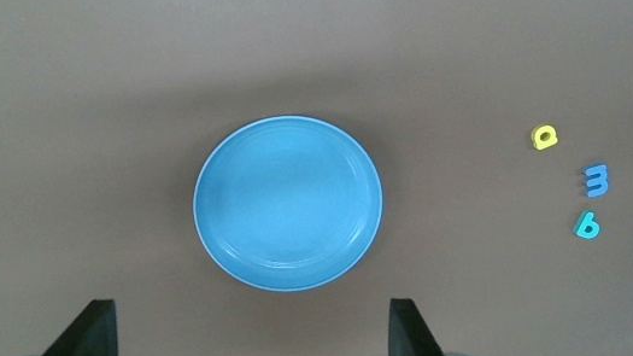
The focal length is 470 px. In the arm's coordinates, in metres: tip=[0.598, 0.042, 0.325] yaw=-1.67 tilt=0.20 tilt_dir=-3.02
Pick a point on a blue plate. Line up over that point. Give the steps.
Blue plate: pixel (289, 203)
Where the gripper would land: (258, 103)
Offset right in the picture ≈ 0.031 m
Offset up in the picture ≈ -0.110 m
Picture right, in the arm's axes = (cos(yaw), sin(yaw)) = (cos(-1.67), sin(-1.67)) = (-0.099, -0.995)
Picture up, in the arm's axes = (-sin(yaw), cos(yaw)) = (0.995, -0.099)
Move = offset right × picture right + offset up × picture up = 0.031 × (-0.099, -0.995) + (-0.110) × (0.995, -0.099) = (-0.113, -0.020) m
New position = tip + move = (0.598, 0.042) + (-0.113, -0.020) = (0.485, 0.022) m
Length of the move = √((-0.113)² + (-0.020)²) = 0.115 m
Lined up already (within 0.02 m)? 0.115 ≥ 0.02, so no
